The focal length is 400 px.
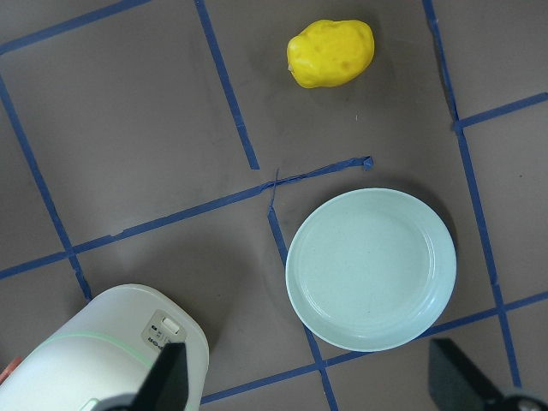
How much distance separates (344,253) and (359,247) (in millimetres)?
18

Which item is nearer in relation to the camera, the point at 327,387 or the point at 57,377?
the point at 57,377

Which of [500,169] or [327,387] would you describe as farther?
[327,387]

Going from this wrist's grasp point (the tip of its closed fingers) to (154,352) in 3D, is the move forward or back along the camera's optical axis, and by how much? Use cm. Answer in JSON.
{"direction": "forward", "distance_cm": 19.3}

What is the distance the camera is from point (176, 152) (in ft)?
1.472

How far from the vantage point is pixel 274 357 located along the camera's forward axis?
1.620 feet

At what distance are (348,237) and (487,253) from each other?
0.558 feet

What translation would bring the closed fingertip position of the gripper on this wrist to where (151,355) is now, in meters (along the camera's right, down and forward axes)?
(-0.120, 0.072, 0.184)

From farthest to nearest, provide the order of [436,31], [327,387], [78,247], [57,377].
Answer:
[327,387]
[78,247]
[436,31]
[57,377]

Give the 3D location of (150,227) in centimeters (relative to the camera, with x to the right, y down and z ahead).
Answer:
(-14.6, 2.5, 46.3)

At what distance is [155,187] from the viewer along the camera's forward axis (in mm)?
455

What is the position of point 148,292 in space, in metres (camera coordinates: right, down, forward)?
(-0.140, 0.096, 0.438)

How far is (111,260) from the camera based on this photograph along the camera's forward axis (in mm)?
469

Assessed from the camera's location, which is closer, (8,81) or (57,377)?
(57,377)

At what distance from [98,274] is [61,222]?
74 mm

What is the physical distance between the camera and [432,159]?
453 millimetres

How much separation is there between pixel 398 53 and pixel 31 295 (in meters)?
0.509

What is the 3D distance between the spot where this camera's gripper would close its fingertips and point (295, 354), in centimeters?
35.7

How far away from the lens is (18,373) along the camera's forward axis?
31.6 centimetres

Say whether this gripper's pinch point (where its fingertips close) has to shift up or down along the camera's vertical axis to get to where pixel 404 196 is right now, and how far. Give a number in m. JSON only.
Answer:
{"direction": "up", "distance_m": 0.068}

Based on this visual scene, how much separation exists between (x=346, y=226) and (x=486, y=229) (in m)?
0.168

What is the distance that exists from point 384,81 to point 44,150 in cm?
38.8

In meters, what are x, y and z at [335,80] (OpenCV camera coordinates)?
(0.059, -0.124, 0.398)

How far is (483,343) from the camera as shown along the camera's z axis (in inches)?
19.43

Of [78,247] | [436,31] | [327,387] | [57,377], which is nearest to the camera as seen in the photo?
[57,377]

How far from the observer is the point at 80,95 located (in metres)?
0.437

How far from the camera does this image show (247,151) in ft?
1.475
